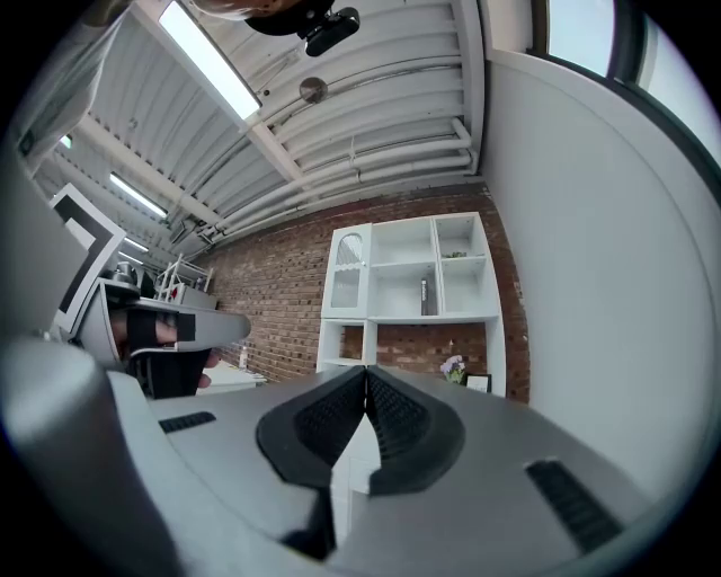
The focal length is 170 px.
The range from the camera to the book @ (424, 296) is 942 mm.
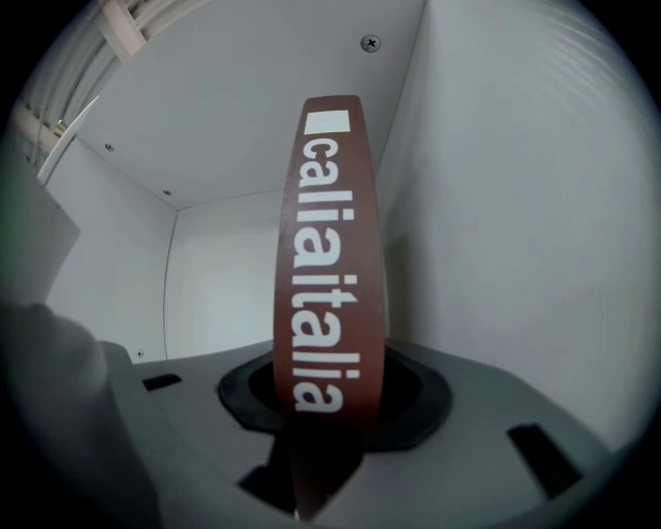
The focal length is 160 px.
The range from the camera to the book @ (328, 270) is 63 mm.
